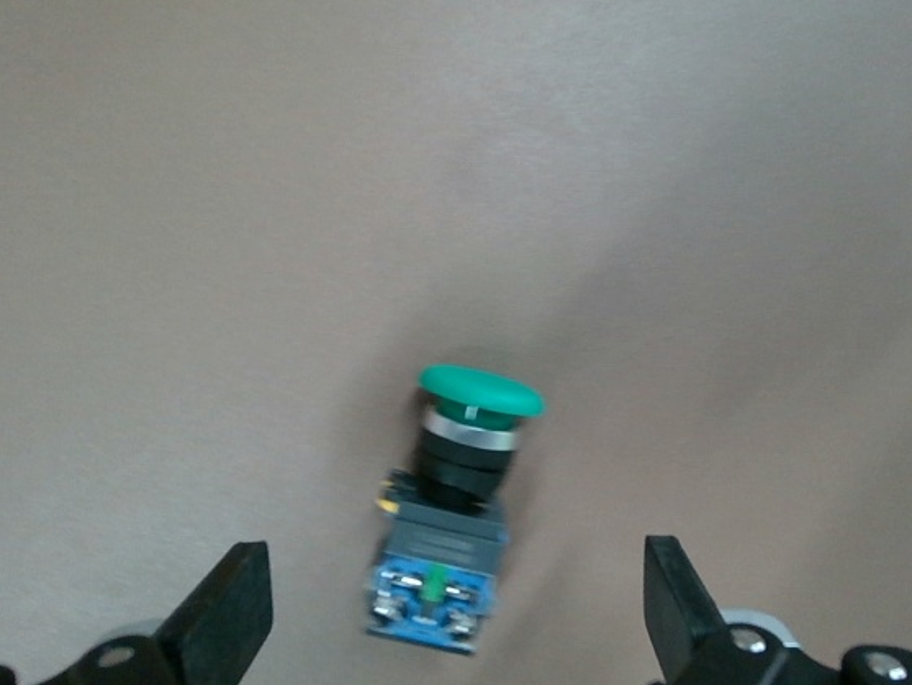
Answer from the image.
> how long is the thing, the green-capped button at column 475, row 397
1) 1.8cm 2) 3.6cm 3) 0.9cm 4) 7.3cm
2
